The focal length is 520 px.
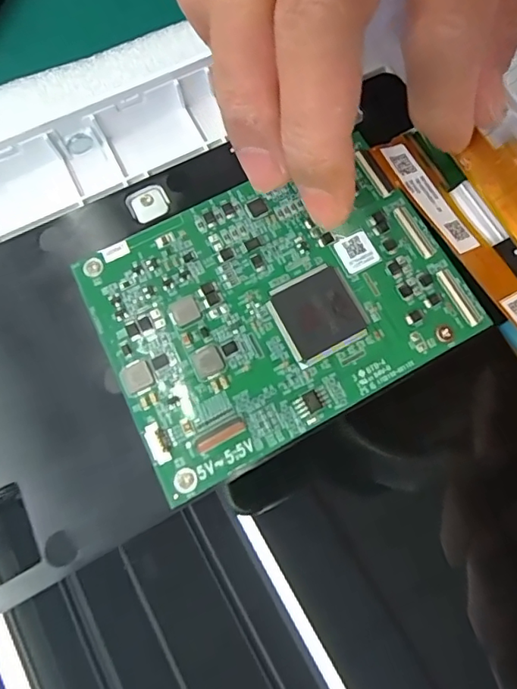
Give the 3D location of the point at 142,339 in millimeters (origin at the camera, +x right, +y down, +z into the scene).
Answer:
(-30, -2, 142)

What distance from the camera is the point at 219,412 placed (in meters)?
0.138

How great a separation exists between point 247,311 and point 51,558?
0.074 m

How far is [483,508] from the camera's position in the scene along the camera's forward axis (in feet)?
0.547

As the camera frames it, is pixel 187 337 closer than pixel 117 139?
Yes

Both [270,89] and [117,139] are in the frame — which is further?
[117,139]

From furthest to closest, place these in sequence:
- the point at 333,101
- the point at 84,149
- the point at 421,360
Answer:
the point at 84,149, the point at 421,360, the point at 333,101

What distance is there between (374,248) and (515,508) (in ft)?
0.289

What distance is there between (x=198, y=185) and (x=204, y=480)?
8.4cm

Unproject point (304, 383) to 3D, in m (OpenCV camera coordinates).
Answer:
(0.012, 0.009, 0.139)

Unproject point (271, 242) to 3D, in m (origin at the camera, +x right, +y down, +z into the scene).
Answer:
(0.004, -0.030, 0.146)

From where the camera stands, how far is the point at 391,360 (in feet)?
0.458

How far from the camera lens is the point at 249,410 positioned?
138mm

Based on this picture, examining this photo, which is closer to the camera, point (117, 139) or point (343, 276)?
point (343, 276)

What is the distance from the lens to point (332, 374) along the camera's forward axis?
13.9 centimetres

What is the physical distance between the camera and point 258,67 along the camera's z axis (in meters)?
0.108

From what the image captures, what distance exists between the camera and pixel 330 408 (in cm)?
13.7

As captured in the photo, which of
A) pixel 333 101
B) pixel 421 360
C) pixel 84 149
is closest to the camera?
pixel 333 101

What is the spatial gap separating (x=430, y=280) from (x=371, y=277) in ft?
0.053

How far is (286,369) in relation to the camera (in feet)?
0.458

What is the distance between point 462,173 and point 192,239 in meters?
0.085

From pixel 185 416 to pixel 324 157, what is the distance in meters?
0.073

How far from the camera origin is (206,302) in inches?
5.65
